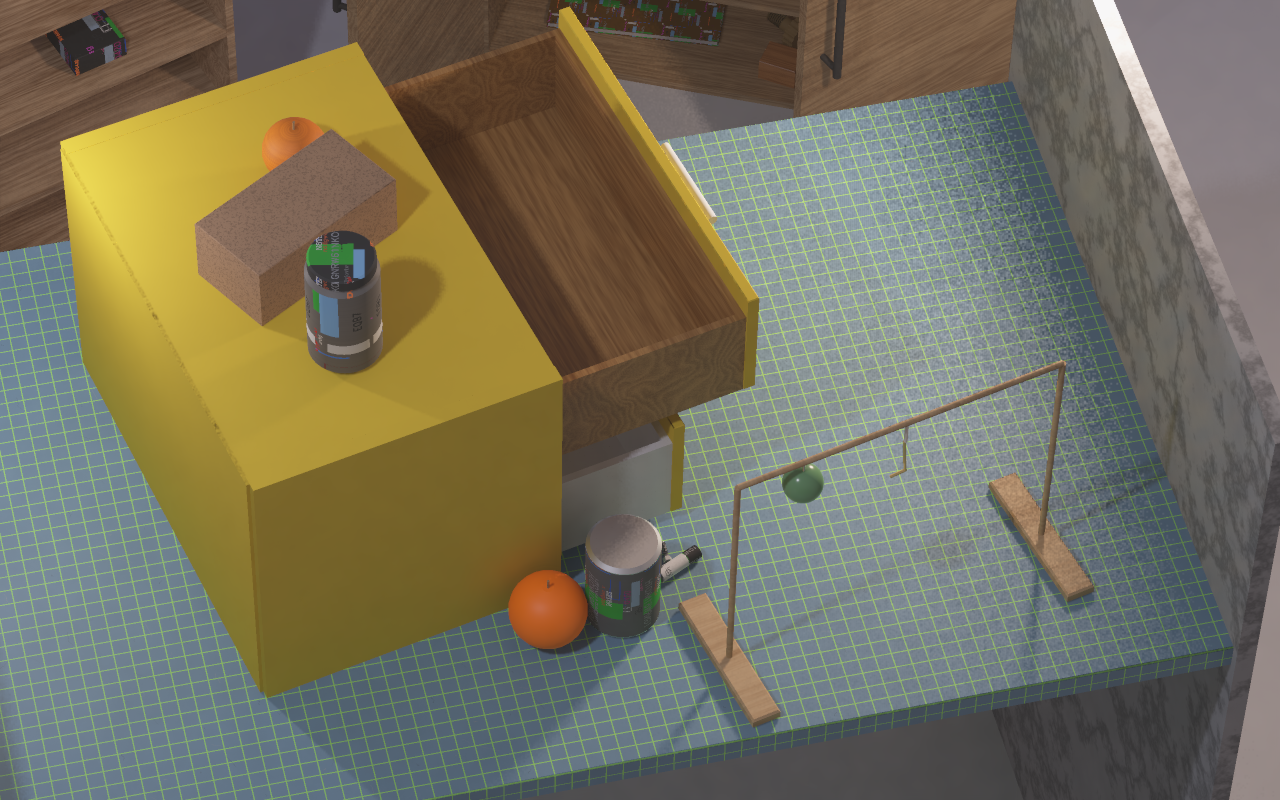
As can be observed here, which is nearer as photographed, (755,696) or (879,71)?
(755,696)

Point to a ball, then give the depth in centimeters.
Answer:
(803, 484), 482.4 centimeters

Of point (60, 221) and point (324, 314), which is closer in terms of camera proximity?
point (324, 314)

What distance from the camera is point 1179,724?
5.290 metres

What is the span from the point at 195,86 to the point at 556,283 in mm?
1390

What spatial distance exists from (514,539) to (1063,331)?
0.674 metres

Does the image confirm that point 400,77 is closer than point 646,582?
No

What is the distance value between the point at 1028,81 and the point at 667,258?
1.878ft

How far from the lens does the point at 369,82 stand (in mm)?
5051

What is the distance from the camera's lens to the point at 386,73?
646.5 centimetres

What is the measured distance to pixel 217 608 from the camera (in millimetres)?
5032

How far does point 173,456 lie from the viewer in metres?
4.983

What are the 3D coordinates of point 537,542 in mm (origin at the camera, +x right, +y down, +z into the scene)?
(-100, 138, 4991)

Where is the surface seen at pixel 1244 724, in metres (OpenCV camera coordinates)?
(0.722, 0.387, 6.130)

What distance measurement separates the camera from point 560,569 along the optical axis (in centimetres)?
504.2

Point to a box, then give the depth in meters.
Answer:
[288,220], 4.837 meters

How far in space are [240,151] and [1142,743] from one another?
119.7cm

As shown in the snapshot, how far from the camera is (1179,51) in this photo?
6826mm

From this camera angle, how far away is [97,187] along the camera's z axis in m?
4.958
